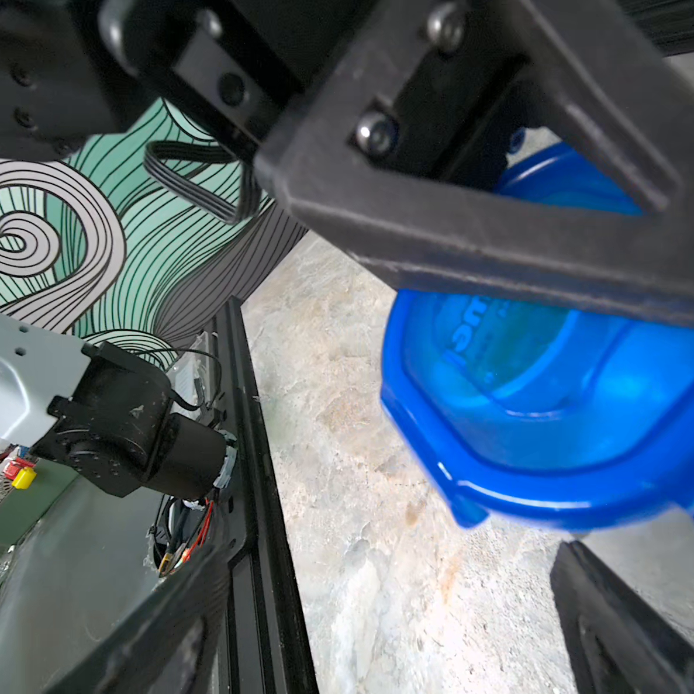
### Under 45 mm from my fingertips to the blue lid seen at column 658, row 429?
no

